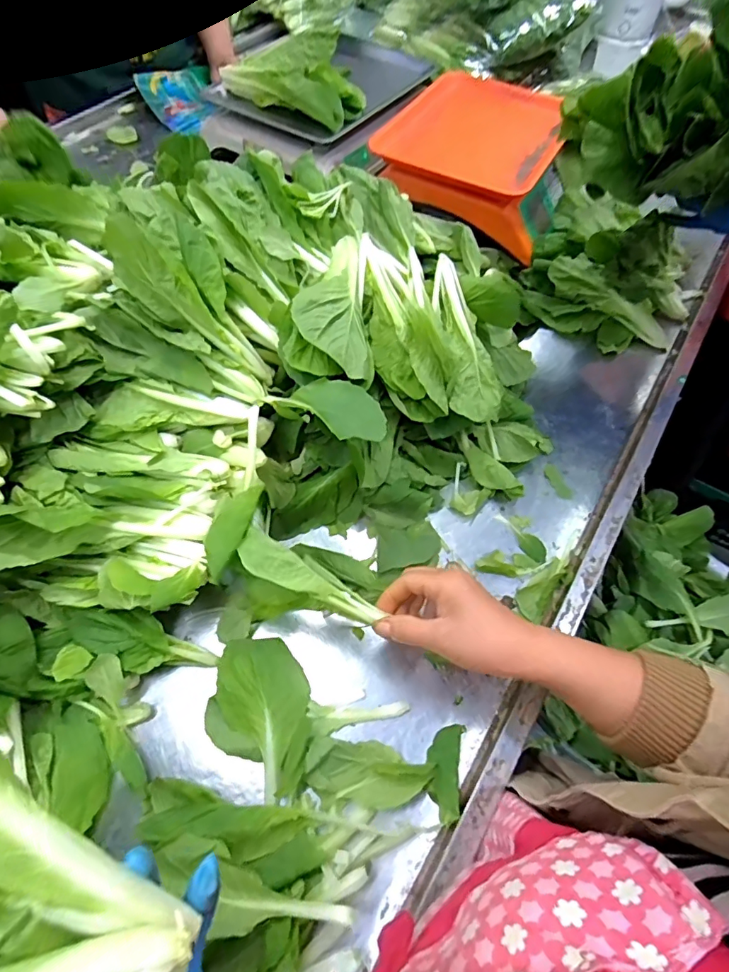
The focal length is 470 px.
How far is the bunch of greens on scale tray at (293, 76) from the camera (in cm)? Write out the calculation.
Endpoints: (224, 89), (361, 90)
Real span ~ 19.5 cm
Apparent span = sqrt((361 - 224)**2 + (90 - 89)**2) = 137 px
Depth = focal length * real span / apparent span = 470 * 19.5 / 137 = 66.9 cm
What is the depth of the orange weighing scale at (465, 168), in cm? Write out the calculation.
Endpoints: (370, 137), (538, 185)
Real span ~ 25.5 cm
Apparent span = sqrt((538 - 370)**2 + (185 - 137)**2) = 175 px
Depth = focal length * real span / apparent span = 470 * 25.5 / 175 = 68.5 cm
